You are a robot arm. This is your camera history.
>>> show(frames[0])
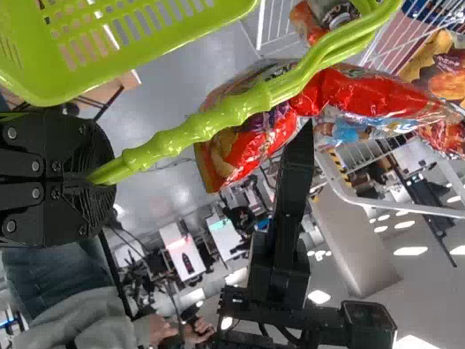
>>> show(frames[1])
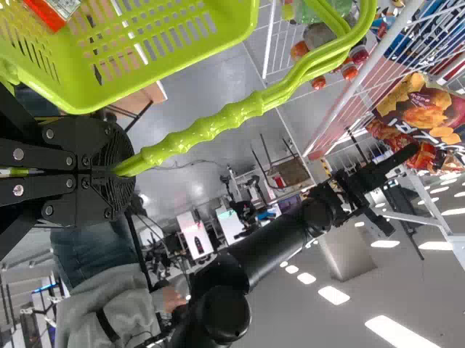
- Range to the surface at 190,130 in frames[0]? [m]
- approx. 0.170 metres
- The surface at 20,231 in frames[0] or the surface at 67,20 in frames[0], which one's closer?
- the surface at 20,231 in frames[0]
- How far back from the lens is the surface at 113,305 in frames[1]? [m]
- approx. 1.042 metres
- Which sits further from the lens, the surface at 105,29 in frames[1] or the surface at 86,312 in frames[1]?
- the surface at 86,312 in frames[1]
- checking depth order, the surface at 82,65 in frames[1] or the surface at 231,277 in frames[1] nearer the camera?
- the surface at 82,65 in frames[1]
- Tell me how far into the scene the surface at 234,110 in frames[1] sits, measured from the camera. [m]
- approx. 0.204 metres
